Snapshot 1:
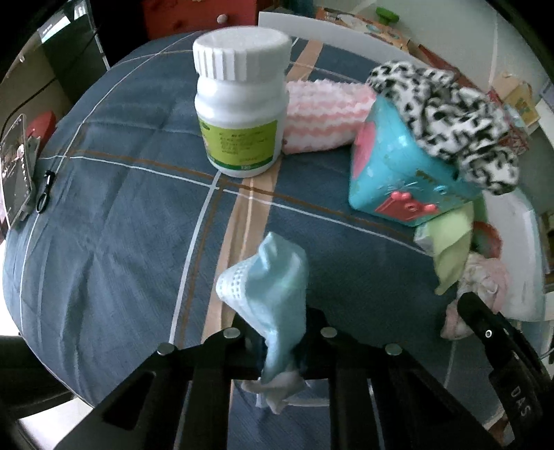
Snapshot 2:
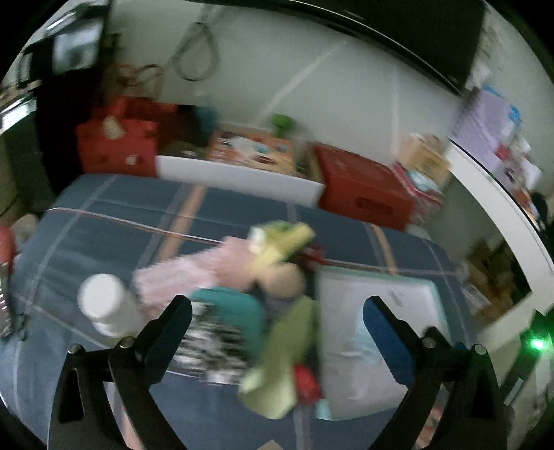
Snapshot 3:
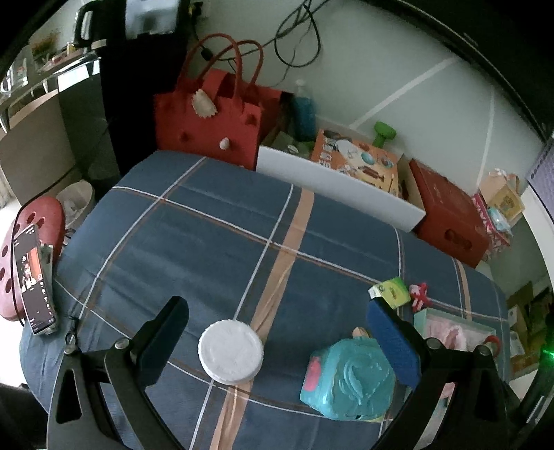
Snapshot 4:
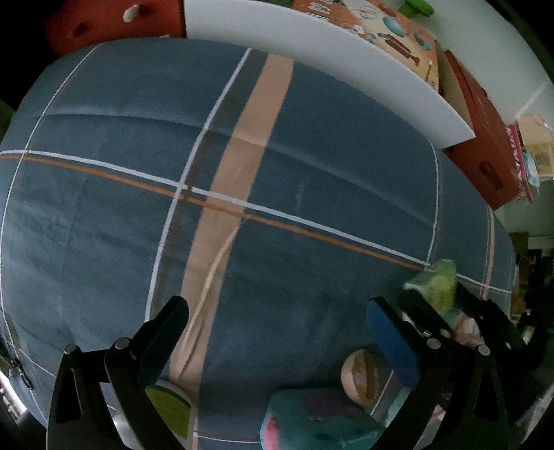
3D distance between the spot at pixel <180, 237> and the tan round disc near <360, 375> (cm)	16.3
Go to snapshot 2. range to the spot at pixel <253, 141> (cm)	55.8
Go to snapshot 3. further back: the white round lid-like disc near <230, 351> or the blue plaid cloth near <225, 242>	blue plaid cloth
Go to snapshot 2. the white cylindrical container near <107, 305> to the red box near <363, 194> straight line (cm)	61.7
